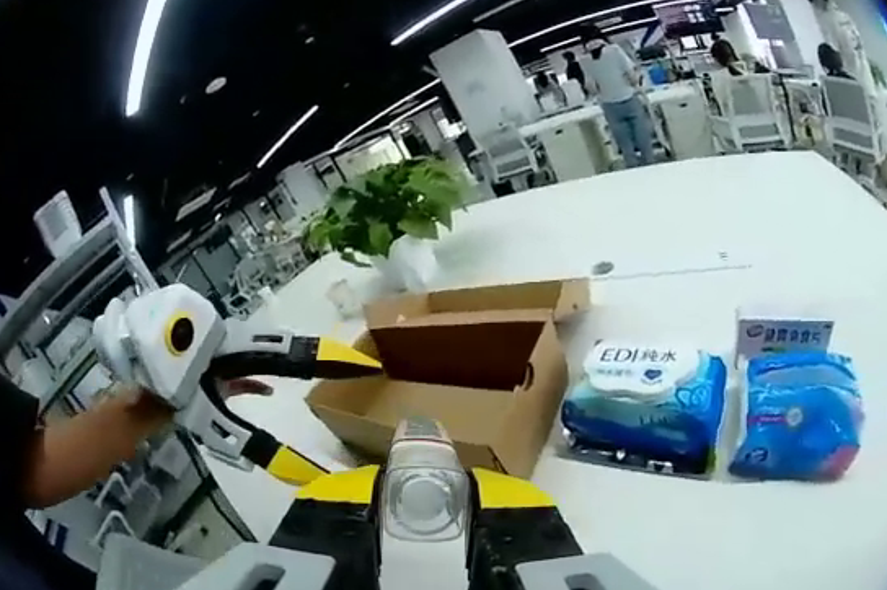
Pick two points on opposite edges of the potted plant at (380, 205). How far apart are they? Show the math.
True span ≈ 23.7 cm
Endpoints: (338, 187), (437, 230)
Apparent span = √((437 − 338)² + (230 − 187)²) = 108 px
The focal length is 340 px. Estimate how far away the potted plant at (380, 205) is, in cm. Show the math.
Depth = focal length × true span / apparent span = 340 × 23.7 / 108 = 74.6 cm
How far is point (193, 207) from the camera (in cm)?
487.2
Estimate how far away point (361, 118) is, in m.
5.101
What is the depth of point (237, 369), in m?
0.229
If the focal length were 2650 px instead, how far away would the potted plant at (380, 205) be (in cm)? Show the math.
Depth = focal length × true span / apparent span = 2650 × 23.7 / 108 = 581.5 cm
